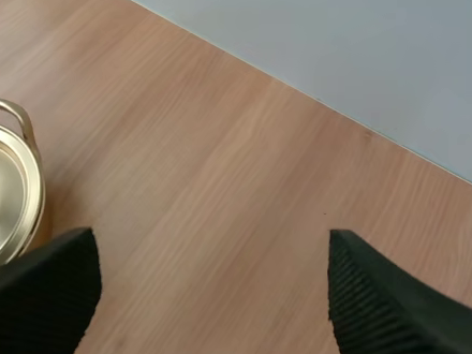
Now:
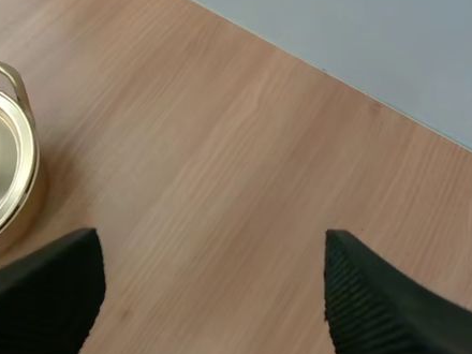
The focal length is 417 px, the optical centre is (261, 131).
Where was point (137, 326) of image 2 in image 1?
out of view
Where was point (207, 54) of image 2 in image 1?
[204, 83]
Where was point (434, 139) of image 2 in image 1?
[425, 166]
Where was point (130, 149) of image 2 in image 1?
[128, 177]
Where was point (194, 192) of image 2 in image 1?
[191, 219]
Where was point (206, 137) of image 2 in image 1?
[203, 165]
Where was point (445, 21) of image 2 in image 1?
[431, 57]
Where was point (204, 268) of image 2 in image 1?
[201, 295]
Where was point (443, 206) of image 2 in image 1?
[434, 232]
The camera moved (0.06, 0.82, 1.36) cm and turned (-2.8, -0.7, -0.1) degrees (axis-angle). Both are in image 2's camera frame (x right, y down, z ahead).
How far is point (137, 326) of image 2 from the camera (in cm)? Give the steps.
In image 1: out of view, so can't triangulate
Depth ≈ 36.3 cm
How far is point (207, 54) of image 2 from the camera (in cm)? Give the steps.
In image 1: (204, 83)
Lens distortion: small
Without the rotation = (204, 83) rotated by (2.8, 0.7, 0.1) degrees = (209, 62)
Parallax in y = 62 - 54 = 8 px, too small to triangulate
Depth ≈ 49.3 cm
